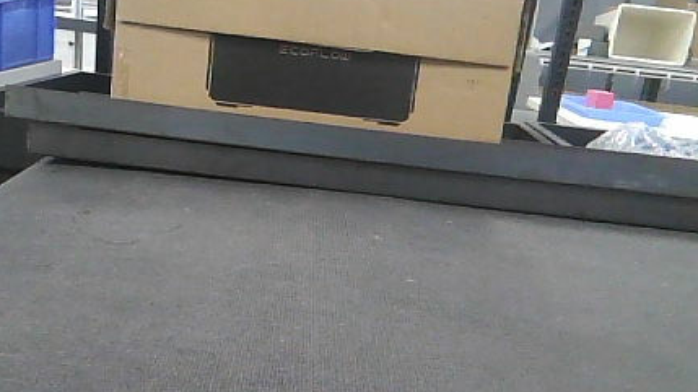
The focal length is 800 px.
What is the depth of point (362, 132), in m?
0.907
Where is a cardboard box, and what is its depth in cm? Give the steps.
Pixel: (309, 23)
Opposite edges: (117, 1), (515, 46)
Size in pixels = √((515 − 117)² + (46 − 1)²) = 401 px
Real size ≈ 45.4 cm
Depth = focal length × real size ÷ size in pixels = 800 × 45.4 ÷ 401 = 90.6 cm
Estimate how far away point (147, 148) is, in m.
0.927
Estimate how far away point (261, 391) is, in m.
0.476
